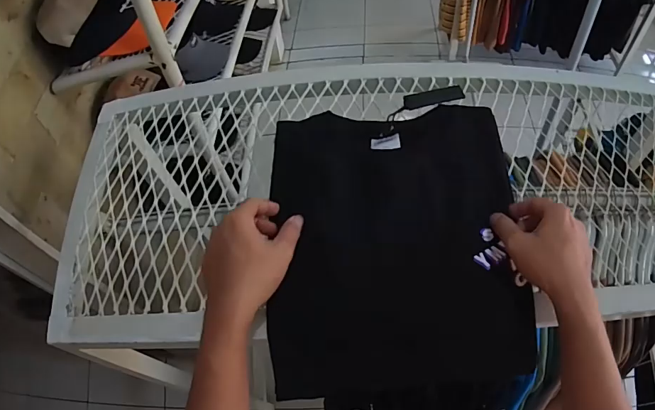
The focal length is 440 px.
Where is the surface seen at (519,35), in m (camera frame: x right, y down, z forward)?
(0.853, -0.839, 1.823)

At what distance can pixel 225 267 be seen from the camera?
39.1 cm

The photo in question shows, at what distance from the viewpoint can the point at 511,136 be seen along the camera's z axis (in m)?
0.889

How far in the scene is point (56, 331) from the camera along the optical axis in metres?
0.475

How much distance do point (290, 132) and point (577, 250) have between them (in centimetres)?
37.2

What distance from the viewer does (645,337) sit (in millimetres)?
598

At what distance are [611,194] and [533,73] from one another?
1.282 feet

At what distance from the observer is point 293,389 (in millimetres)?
430

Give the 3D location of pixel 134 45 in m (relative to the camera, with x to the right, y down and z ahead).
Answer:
(-0.366, -0.302, 0.718)

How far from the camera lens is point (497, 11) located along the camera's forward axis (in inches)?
67.04

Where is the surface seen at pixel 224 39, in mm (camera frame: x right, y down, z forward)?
(-293, -453, 1114)

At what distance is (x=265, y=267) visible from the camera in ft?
1.318

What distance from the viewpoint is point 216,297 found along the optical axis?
1.261 ft

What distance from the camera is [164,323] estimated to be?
0.464 m
